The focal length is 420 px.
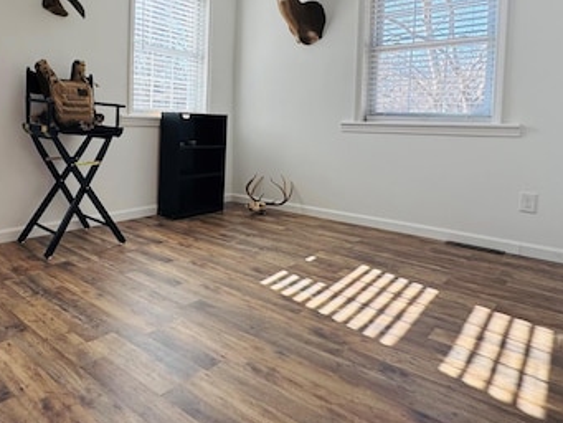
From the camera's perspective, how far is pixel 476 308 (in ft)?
7.93

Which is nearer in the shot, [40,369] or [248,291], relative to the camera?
[40,369]

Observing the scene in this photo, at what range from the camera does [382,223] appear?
3917 mm

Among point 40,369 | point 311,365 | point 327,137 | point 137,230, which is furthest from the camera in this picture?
point 327,137

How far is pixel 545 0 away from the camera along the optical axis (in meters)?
3.11

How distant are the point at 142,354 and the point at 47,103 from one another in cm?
182

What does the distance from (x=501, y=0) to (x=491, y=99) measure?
0.70 metres

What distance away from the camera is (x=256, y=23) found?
167 inches

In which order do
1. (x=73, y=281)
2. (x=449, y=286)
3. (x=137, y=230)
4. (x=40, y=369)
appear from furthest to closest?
(x=137, y=230)
(x=449, y=286)
(x=73, y=281)
(x=40, y=369)

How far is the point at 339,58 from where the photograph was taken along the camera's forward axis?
3862 mm

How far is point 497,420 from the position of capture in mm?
1566

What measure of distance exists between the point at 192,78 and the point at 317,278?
2519 millimetres

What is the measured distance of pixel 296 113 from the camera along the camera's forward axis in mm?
4189

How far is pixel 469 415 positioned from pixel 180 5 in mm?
3708

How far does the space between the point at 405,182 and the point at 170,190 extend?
1.96 m

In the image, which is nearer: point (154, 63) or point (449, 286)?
point (449, 286)

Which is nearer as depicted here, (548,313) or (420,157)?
(548,313)

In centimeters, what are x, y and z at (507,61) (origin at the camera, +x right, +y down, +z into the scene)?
(154, -109, 328)

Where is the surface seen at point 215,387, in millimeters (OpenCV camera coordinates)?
(-239, 569, 1493)

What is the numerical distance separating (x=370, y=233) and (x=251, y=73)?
6.60 feet

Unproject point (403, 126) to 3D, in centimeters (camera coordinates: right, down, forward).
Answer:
(94, -72, 368)

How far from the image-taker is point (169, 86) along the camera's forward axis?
3815 millimetres

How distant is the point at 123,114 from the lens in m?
3.32
